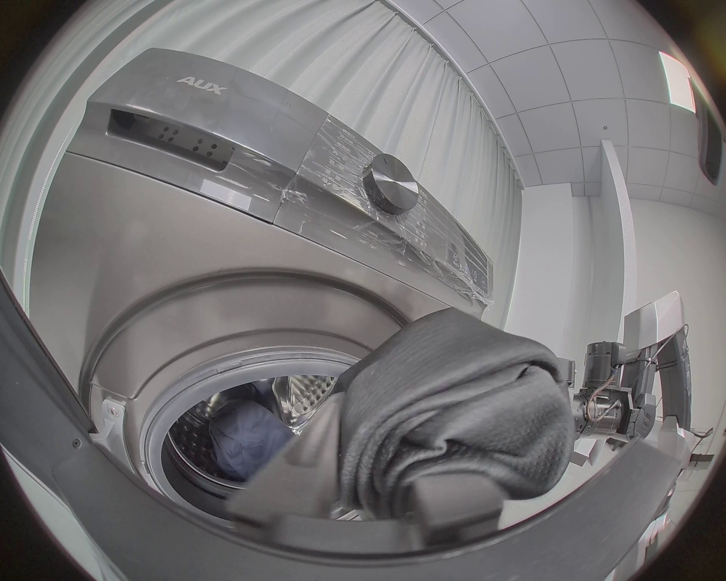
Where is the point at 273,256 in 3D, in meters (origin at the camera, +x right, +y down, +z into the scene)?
(-0.065, -0.024, 0.135)

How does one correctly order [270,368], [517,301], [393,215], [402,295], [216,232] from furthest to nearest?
[517,301] > [402,295] > [393,215] > [270,368] > [216,232]

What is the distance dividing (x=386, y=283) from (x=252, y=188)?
0.142 meters

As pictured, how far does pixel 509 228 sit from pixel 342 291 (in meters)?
2.521

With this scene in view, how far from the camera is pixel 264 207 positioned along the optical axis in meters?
0.124

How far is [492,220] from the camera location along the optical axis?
158.4 centimetres

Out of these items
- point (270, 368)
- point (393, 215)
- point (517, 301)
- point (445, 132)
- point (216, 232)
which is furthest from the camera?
point (517, 301)

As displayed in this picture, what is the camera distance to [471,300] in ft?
0.976

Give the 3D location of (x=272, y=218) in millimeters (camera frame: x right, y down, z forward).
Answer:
(-65, -51, 129)

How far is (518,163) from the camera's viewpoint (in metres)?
1.939

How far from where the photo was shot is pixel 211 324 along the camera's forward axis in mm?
125

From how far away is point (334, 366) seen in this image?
0.179 meters

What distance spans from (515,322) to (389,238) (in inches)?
100.31

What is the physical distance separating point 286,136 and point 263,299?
0.127 m

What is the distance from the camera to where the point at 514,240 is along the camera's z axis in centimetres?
204.2

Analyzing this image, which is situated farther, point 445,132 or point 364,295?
point 445,132

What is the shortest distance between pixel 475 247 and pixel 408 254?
0.173 meters

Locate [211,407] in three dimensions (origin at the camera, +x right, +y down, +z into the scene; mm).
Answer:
(-347, 272, 337)

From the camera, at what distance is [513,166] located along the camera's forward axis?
199.2cm

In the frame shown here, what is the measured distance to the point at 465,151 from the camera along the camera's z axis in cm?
124.4

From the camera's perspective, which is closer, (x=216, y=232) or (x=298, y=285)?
(x=216, y=232)

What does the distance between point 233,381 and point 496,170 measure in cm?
250.5

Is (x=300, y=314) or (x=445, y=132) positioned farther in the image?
(x=445, y=132)
